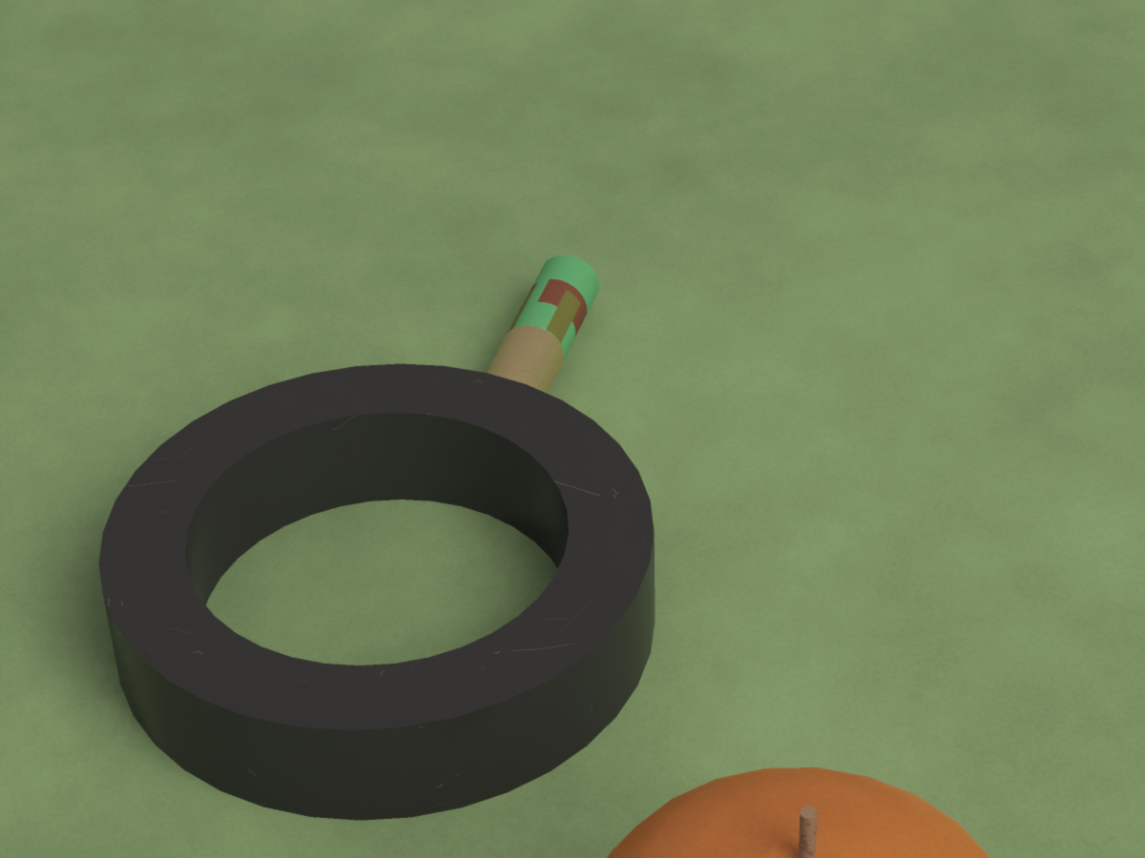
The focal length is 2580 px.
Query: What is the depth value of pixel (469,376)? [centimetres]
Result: It's roughly 55.0 cm from the lens.
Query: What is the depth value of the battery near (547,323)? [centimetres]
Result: It's roughly 58.1 cm from the lens.
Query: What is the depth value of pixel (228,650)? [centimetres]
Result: It's roughly 48.6 cm from the lens.
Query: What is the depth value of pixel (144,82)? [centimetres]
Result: It's roughly 69.5 cm from the lens.
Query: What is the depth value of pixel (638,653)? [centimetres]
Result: It's roughly 50.6 cm from the lens.
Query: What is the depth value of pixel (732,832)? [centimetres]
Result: It's roughly 38.6 cm from the lens.
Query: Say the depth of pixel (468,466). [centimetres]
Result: Depth: 54.6 cm.
